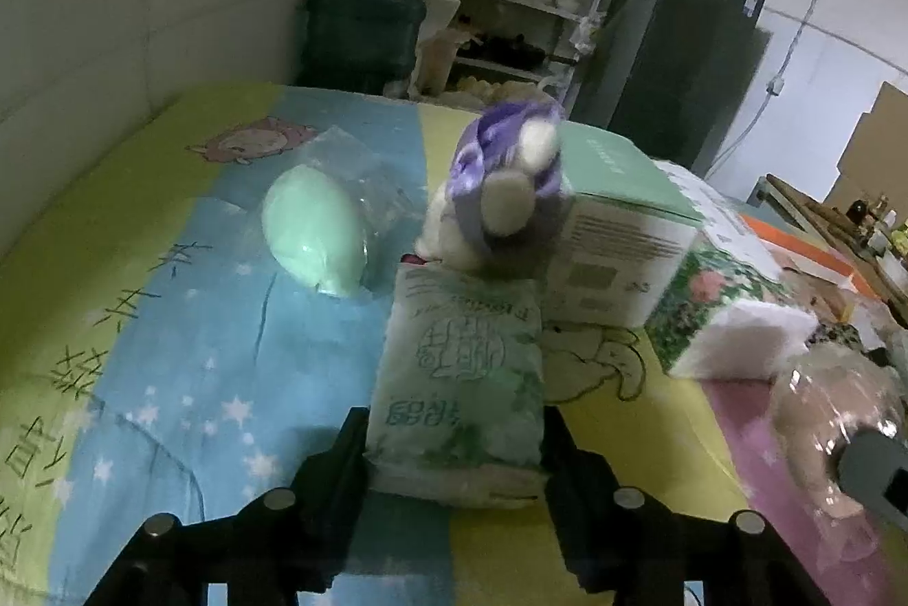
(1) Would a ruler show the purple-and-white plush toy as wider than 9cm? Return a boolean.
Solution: False
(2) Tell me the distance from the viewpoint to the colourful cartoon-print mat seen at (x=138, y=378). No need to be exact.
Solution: Around 12cm.
